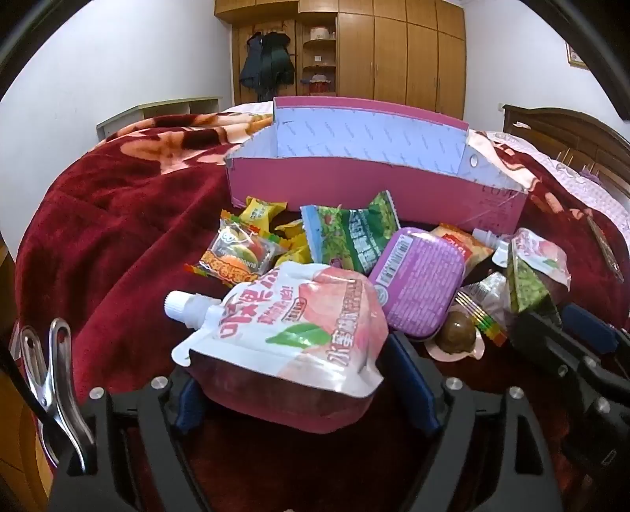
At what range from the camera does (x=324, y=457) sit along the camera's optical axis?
0.074 meters

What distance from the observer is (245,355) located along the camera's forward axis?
0.071 m

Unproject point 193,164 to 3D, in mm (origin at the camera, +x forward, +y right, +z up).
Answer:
(307, -166, 156)

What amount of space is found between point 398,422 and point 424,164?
0.331m

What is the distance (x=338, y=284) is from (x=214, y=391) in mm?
68

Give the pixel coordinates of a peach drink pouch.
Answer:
(291,327)

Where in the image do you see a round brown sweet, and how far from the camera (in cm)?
(457, 335), 10.7 cm

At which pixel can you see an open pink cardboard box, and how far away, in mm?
(374,189), 171 mm

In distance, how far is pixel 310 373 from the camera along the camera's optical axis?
0.067 m

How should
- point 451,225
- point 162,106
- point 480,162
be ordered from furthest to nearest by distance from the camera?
1. point 162,106
2. point 480,162
3. point 451,225

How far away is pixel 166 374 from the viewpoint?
91mm

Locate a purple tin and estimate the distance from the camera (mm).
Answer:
[417,284], 115 mm

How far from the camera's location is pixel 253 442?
0.258ft

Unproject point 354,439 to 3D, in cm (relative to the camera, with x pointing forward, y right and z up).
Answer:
(8.0, 2.0, -7.0)

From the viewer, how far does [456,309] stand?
124mm

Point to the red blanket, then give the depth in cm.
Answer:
[118, 244], 15.9 cm

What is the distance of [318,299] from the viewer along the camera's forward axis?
9.7 cm

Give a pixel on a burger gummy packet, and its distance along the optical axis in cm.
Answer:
[236, 256], 14.0 cm

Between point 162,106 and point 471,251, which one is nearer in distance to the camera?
point 471,251

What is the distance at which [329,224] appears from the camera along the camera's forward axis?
0.457 feet

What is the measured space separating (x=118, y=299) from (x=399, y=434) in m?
0.169

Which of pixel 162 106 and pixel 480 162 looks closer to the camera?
pixel 480 162

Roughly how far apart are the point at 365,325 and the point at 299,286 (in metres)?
0.033
